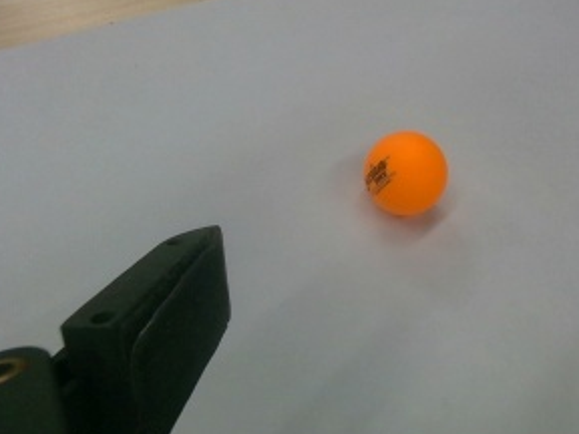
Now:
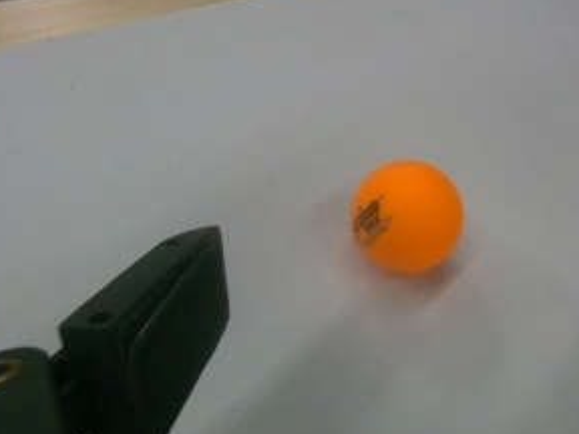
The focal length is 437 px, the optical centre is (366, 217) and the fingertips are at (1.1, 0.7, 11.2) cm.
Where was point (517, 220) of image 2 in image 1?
[493, 180]
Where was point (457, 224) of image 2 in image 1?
[443, 180]
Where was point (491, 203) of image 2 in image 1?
[473, 167]
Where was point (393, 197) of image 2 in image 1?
[395, 159]
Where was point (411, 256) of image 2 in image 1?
[408, 203]
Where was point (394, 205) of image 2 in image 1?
[396, 165]
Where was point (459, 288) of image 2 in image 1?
[445, 228]
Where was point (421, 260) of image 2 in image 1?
[415, 206]
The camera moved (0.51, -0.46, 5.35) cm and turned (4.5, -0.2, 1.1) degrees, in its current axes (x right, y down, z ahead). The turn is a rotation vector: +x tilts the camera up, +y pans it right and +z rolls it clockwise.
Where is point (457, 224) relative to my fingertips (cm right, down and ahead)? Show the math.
Match in image 1: (443, 180)
Lens distortion: small
With the camera's turn undone = (443, 180) rotated by (-4.5, 0.2, -1.1) degrees = (444, 213)
Parallax in x = 444 − 457 = -13 px
Pixels from centre = 444 − 366 = 78 px
Depth = (focal length × move right − pixels from centre × move ahead) / parallax = (437 × 0.51 − 78 × 5.35) / (-13) = (222.87 − 417.3) / (-13) = -194.43 / (-13) = 15.0 cm
Right of the camera = (x − centre x) × depth / focal length = (457 − 366) × 15.0 / 437 = 3.1 cm
Down from the camera = (y − centre y) × depth / focal length = (224 − 217) × 15.0 / 437 = 0.2 cm
From the fingertips = (right, down, depth) − fingertips = (3.1, 0.2, 15.0) − (1.1, 0.7, 11.2) = (2.0, -0.5, 3.8) cm
Is that point where the fingertips would close? no
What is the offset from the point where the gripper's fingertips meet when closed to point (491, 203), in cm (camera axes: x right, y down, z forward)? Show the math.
Match in image 1: (473, 167)
Lens distortion: small
With the camera's turn undone = (473, 167) rotated by (-4.5, 0.2, -1.1) degrees = (473, 199)
Parallax in x = 473 − 491 = -18 px
Pixels from centre = 473 − 366 = 107 px
Depth = (focal length × move right − pixels from centre × move ahead) / parallax = (437 × 0.51 − 107 × 5.35) / (-18) = (222.87 − 572.45) / (-18) = -349.58 / (-18) = 19.4 cm
Right of the camera = (x − centre x) × depth / focal length = (491 − 366) × 19.4 / 437 = 5.5 cm
Down from the camera = (y − centre y) × depth / focal length = (203 − 217) × 19.4 / 437 = -0.6 cm
From the fingertips = (right, down, depth) − fingertips = (5.5, -0.6, 19.4) − (1.1, 0.7, 11.2) = (4.4, -1.3, 8.2) cm
Is that point where the fingertips would close? no
